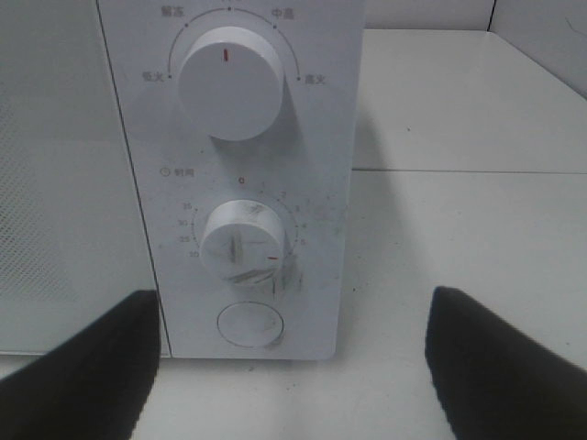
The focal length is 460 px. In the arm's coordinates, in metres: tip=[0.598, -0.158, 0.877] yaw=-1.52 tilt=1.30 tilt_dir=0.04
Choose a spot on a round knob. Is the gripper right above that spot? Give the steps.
Round knob: at (231, 75)
Going straight down, the gripper lands: below the picture
Gap right in the picture ≈ -0.022 m
Gap up in the picture ≈ 0.072 m
Picture right, in the arm's axes = (cos(yaw), sin(yaw)) = (cos(-1.52), sin(-1.52)) = (0.051, -0.999)
Picture up, in the arm's axes = (-sin(yaw), cos(yaw)) = (0.999, 0.051)
Move = gap right * picture right + gap up * picture up = -0.022 * (0.051, -0.999) + 0.072 * (0.999, 0.051) = (0.071, 0.026) m
New position = tip + move = (0.598, -0.158) + (0.071, 0.026) = (0.669, -0.132) m
Distance to move = sqrt(0.071^2 + 0.026^2) = 0.076 m
Lined up (within 0.02 m)? 0.076 >= 0.02, so no
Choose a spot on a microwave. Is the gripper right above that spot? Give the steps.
Microwave: at (176, 135)
Going straight down, the gripper lands: below the picture
Gap right in the picture ≈ -0.047 m
Gap up in the picture ≈ 0.088 m
Picture right, in the arm's axes = (cos(yaw), sin(yaw)) = (cos(-1.52), sin(-1.52)) = (0.051, -0.999)
Picture up, in the arm's axes = (-sin(yaw), cos(yaw)) = (0.999, 0.051)
Move = gap right * picture right + gap up * picture up = -0.047 * (0.051, -0.999) + 0.088 * (0.999, 0.051) = (0.086, 0.051) m
New position = tip + move = (0.598, -0.158) + (0.086, 0.051) = (0.684, -0.107) m
Distance to move = sqrt(0.086^2 + 0.051^2) = 0.100 m
Lined up (within 0.02 m)? 0.100 >= 0.02, so no
